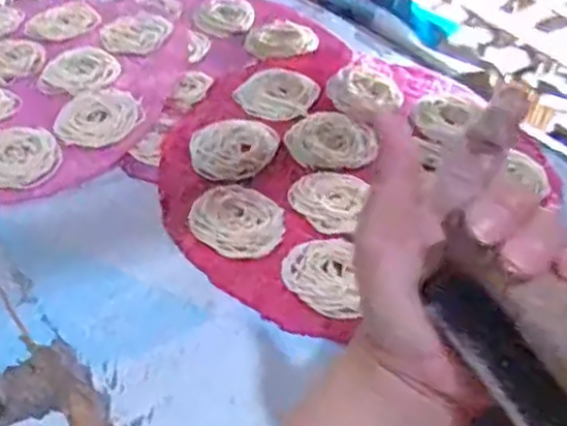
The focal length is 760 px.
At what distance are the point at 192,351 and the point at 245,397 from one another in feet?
0.158

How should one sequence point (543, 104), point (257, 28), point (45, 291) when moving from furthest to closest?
point (543, 104) > point (257, 28) > point (45, 291)

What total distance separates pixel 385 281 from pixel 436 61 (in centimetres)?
78.6

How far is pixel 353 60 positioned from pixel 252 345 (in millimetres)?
366

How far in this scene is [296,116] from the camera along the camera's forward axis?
27.04 inches

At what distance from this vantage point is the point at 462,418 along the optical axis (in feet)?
1.058

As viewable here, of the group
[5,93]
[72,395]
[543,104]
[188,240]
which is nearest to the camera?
[72,395]

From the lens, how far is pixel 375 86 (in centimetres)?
73.3

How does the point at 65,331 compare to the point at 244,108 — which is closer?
the point at 65,331

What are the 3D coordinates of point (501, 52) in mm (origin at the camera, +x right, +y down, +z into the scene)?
(287, -213, 1048)

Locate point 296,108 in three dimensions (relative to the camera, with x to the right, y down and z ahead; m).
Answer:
(0.011, -0.095, 0.695)

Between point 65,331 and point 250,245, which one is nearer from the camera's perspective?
point 65,331

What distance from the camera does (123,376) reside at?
1.552 ft

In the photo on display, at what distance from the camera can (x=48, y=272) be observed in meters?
0.530

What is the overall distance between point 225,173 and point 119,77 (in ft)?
0.558

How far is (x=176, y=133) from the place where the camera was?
66.1cm

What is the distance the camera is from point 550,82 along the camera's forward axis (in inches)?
39.74

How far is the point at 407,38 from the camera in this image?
3.554ft

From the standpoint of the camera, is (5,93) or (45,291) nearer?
(45,291)

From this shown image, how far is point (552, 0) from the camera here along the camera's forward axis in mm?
1134

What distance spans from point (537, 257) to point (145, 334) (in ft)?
0.971

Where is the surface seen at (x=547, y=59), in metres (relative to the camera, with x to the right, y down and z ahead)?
(0.339, -0.198, 1.027)

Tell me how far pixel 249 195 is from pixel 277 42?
241 mm
